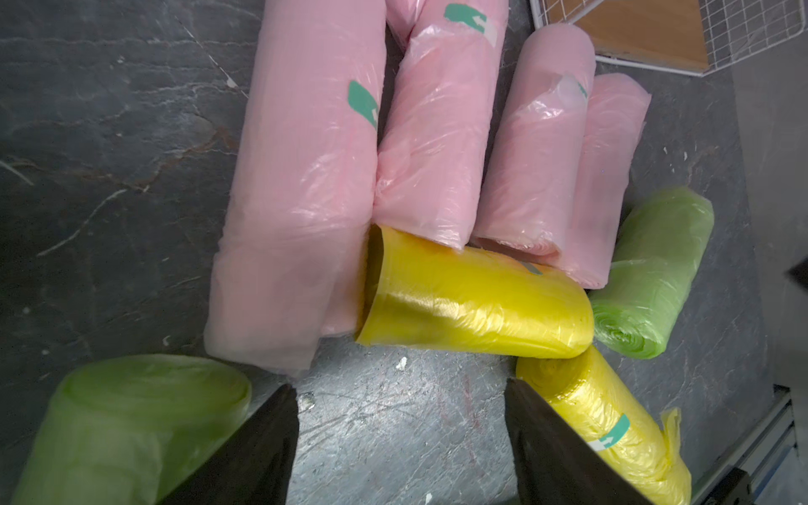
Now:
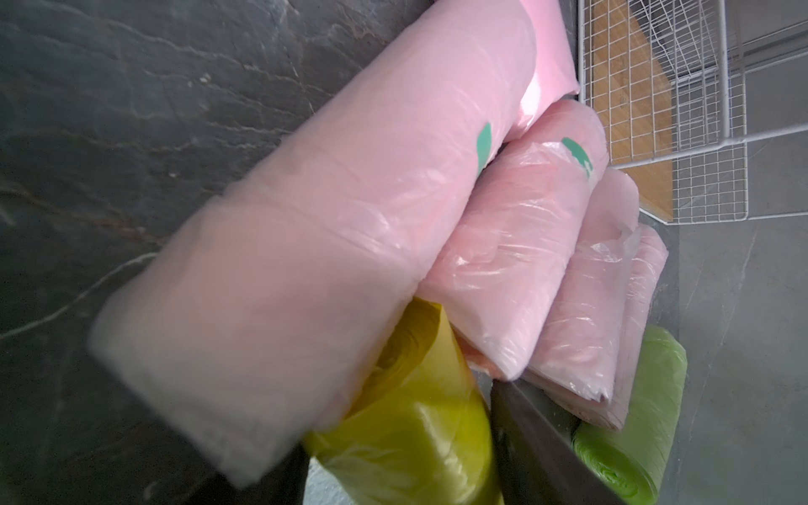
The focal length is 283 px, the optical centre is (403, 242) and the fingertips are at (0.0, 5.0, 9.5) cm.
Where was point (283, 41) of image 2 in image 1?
[173, 12]
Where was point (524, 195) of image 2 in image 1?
[421, 94]
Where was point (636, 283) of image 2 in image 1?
[604, 136]
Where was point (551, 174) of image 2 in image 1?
[439, 57]
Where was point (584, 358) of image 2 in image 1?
[523, 212]
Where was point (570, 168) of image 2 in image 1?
[455, 39]
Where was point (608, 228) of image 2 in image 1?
[544, 86]
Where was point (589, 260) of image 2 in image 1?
[527, 123]
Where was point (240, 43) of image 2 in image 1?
[139, 24]
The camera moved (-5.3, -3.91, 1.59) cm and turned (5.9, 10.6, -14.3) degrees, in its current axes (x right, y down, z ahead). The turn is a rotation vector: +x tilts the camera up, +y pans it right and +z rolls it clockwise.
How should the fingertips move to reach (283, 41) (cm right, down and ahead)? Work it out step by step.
Match in image 1: (173, 12)
Lens distortion: small
Corrected for the turn = (173, 12) rotated by (-5.9, -10.6, 14.3) degrees = (169, -32)
Disparity in x = 169 - 283 = -114 px
Pixels from centre = 169 - 403 = -234 px
Depth = (focal length × move right - pixels from centre × move ahead) / disparity = (283 × (-5.3) - (-234) × 1.59) / (-114) = (-1499.9 - (-372.06)) / (-114) = -1127.84 / (-114) = 9.9 cm
Right of the camera ≈ -4.2 cm
Down from the camera ≈ -6.6 cm
Offset = (right, down, depth) - fingertips = (-4.2, -6.6, 9.9) - (0.0, 5.0, 9.5) = (-4.2, -11.6, 0.4) cm
Is that point where the fingertips would close? no
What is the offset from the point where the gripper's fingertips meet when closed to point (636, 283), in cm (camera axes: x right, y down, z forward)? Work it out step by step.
Match in image 1: (604, 136)
Lens distortion: small
Corrected for the turn = (604, 136) rotated by (-5.9, -10.6, 14.3) degrees = (544, 217)
Disparity in x = 544 - 636 = -92 px
Pixels from centre = 544 - 403 = 141 px
Depth = (focal length × move right - pixels from centre × move ahead) / disparity = (283 × (-5.3) - 141 × 1.59) / (-92) = (-1499.9 - 224.19) / (-92) = -1724.09 / (-92) = 18.7 cm
Right of the camera = (x - centre x) × depth / focal length = (636 - 403) × 18.7 / 283 = 15.4 cm
Down from the camera = (y - centre y) × depth / focal length = (283 - 242) × 18.7 / 283 = 2.7 cm
Offset = (right, down, depth) - fingertips = (15.4, 2.7, 18.7) - (0.0, 5.0, 9.5) = (15.4, -2.3, 9.2) cm
Is that point where the fingertips would close? no
